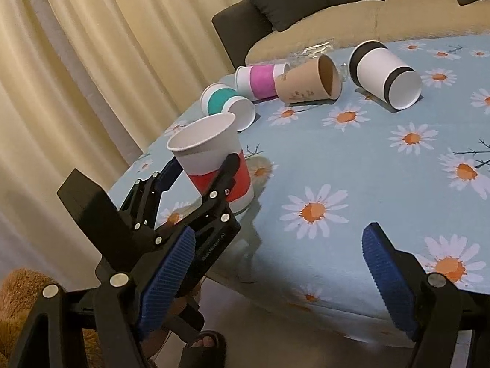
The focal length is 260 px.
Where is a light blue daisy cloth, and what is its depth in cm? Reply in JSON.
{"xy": [439, 170], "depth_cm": 20.9}
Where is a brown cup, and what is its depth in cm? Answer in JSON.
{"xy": [316, 80], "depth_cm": 35.4}
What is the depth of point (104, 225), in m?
0.14
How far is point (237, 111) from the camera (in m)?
0.41
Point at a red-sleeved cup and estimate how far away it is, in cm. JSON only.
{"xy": [202, 145], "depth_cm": 22.2}
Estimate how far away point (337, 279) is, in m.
0.18
